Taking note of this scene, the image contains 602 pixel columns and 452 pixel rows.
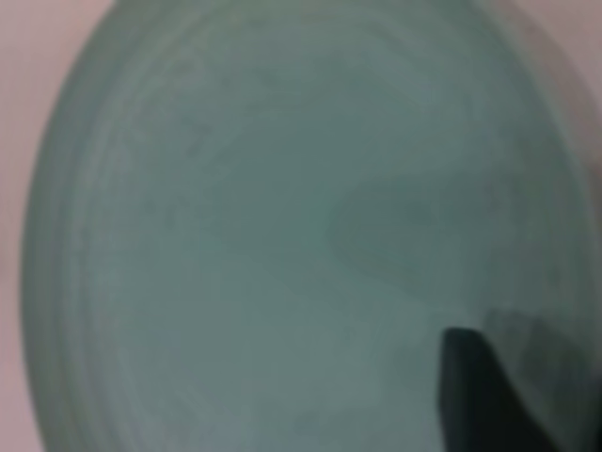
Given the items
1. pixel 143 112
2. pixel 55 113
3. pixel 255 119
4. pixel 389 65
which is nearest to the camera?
pixel 389 65

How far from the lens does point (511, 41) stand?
124 mm

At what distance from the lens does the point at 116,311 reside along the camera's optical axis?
0.20 m

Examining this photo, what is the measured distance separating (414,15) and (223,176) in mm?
71

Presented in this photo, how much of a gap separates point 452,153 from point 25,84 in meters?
0.21

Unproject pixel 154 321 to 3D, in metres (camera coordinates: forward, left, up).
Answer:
(0.192, 0.047, -0.030)

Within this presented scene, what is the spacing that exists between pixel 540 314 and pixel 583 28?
0.199 feet

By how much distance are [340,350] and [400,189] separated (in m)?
0.04

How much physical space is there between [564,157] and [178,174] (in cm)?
11.4

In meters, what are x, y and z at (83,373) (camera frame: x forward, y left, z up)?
(0.217, 0.080, -0.054)

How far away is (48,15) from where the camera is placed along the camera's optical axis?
24.6 centimetres

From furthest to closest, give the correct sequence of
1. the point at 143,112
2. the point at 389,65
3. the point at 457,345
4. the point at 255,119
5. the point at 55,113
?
the point at 55,113, the point at 143,112, the point at 255,119, the point at 389,65, the point at 457,345

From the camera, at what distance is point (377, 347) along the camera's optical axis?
141 mm

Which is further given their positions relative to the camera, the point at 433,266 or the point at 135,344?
the point at 135,344

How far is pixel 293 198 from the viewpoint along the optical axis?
0.16 meters

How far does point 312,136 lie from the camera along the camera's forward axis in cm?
15.2

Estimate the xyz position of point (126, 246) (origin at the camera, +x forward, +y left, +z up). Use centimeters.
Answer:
(20.0, 5.9, -0.5)

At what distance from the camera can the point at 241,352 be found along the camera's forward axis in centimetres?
16.8

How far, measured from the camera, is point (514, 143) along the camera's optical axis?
0.402 ft

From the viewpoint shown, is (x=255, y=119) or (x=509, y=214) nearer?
(x=509, y=214)

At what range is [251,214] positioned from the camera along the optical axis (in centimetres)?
16.6

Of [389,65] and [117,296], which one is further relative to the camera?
[117,296]
